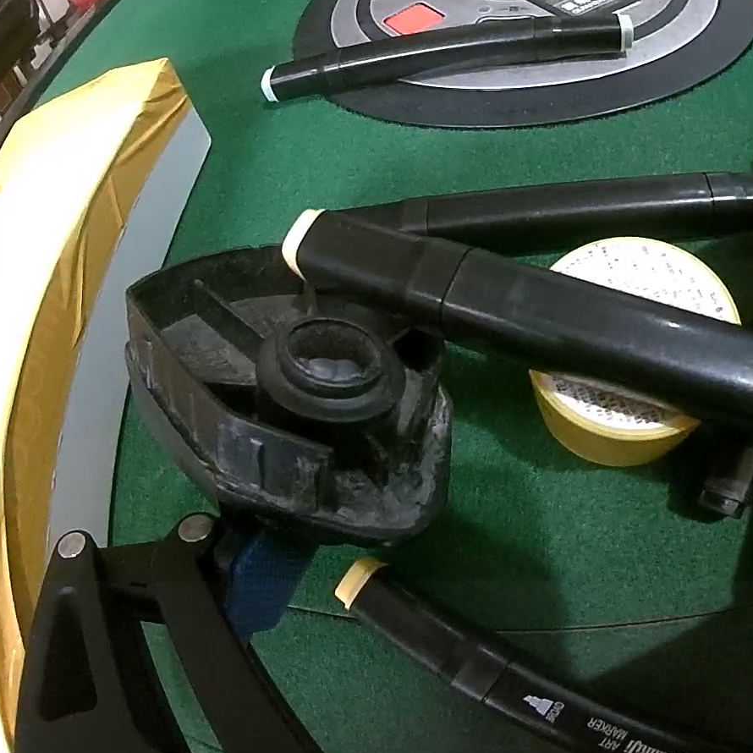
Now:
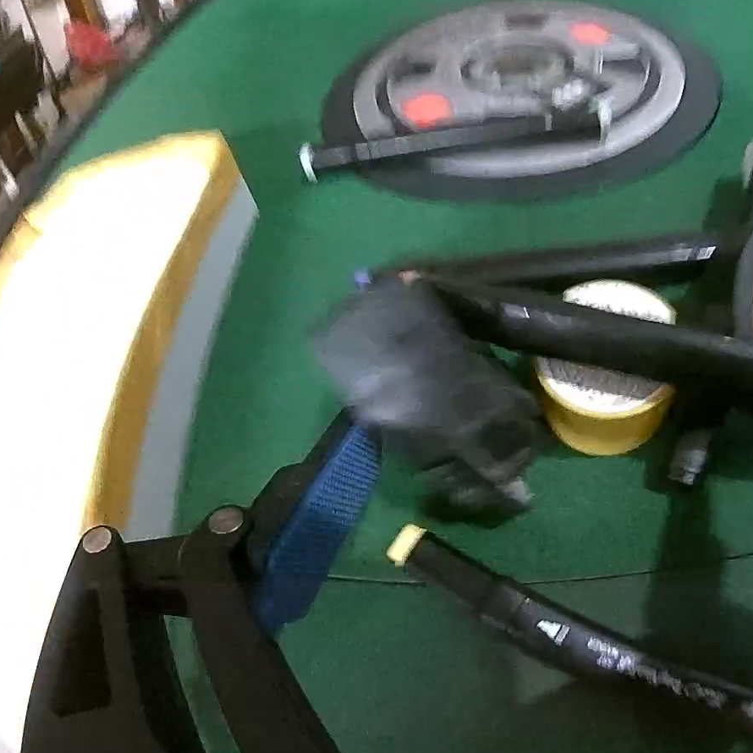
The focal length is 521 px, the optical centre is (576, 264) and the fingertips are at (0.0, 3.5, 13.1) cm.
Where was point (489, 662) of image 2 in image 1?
[468, 724]
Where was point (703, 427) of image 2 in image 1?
[742, 446]
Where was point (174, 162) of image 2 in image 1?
[112, 94]
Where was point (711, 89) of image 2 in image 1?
[750, 6]
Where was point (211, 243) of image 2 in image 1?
[147, 183]
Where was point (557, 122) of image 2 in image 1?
[567, 32]
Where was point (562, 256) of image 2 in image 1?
[569, 197]
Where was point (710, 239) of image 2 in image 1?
out of view
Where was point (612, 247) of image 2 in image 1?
[634, 185]
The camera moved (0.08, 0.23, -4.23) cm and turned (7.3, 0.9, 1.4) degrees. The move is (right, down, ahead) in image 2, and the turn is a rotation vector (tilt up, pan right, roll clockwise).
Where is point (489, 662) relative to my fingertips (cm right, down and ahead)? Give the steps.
Match in image 1: (468, 724)
Lens distortion: too large to triangulate
Estimated depth ≈ 10.6 cm
Right of the camera ≈ -2.3 cm
Down from the camera ≈ 10.5 cm
From the fingertips = (right, down, depth) - fingertips = (-2.3, 10.5, 10.6) - (0.0, 3.5, 13.1) = (-2.3, 7.0, -2.5) cm
Would the fingertips close on that exact spot? no
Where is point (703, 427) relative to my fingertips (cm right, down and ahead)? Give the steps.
Match in image 1: (742, 446)
Lens distortion: large, but it has little effect on this depth
Corrected for the turn = (742, 446) rotated by (-7.3, -0.9, -1.4) degrees = (747, 519)
Shift in y = 519 - 427 = 92 px
Pixels from centre = 519 - 264 = 255 px
Depth = (focal length × move down - pixels from centre × move ahead) / shift = (521 × 0.23 - 255 × (-4.23)) / 92 = (119.83 - (-1078.65)) / 92 = 1198.48 / 92 = 13.0 cm
Right of the camera ≈ 3.4 cm
Down from the camera ≈ 4.3 cm
From the fingertips = (right, down, depth) - fingertips = (3.4, 4.3, 13.0) - (0.0, 3.5, 13.1) = (3.4, 0.8, -0.1) cm
Would the fingertips close on that exact spot? maybe
